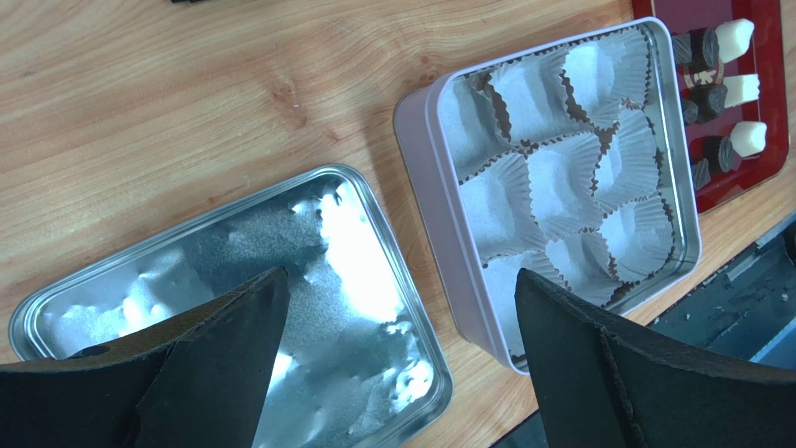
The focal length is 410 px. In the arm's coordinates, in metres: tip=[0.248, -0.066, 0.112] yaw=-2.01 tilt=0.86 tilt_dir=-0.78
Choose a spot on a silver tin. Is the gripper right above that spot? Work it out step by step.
Silver tin: pixel (360, 389)
Spot straight below the gripper: (340, 246)
Error right in the picture ≈ 0.014 m
Error up in the picture ≈ -0.094 m
Picture right, in the arm's axes = (cos(yaw), sin(yaw)) = (cos(-2.01), sin(-2.01)) = (-0.425, -0.905)
Picture up, in the arm's axes = (-sin(yaw), cos(yaw)) = (0.905, -0.425)
Move = error right × picture right + error up × picture up = 0.014 × (-0.425, -0.905) + (-0.094) × (0.905, -0.425) = (-0.091, 0.027) m
New position = tip + move = (0.248, -0.066) + (-0.091, 0.027) = (0.157, -0.039) m
Distance to move = √((-0.091)² + 0.027²) = 0.095 m
Lined up (within 0.02 m)? 0.095 ≥ 0.02, so no
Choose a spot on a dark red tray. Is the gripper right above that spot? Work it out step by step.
Dark red tray: pixel (758, 172)
Spot straight below the gripper: (340, 246)
Error right in the picture ≈ 0.410 m
Error up in the picture ≈ 0.058 m
Picture right, in the arm's axes = (cos(yaw), sin(yaw)) = (cos(-2.01), sin(-2.01)) = (-0.425, -0.905)
Picture up, in the arm's axes = (-sin(yaw), cos(yaw)) = (0.905, -0.425)
Move = error right × picture right + error up × picture up = 0.410 × (-0.425, -0.905) + 0.058 × (0.905, -0.425) = (-0.122, -0.396) m
New position = tip + move = (0.248, -0.066) + (-0.122, -0.396) = (0.126, -0.462) m
Distance to move = √((-0.122)² + (-0.396)²) = 0.414 m
Lined up (within 0.02 m)? 0.414 ≥ 0.02, so no
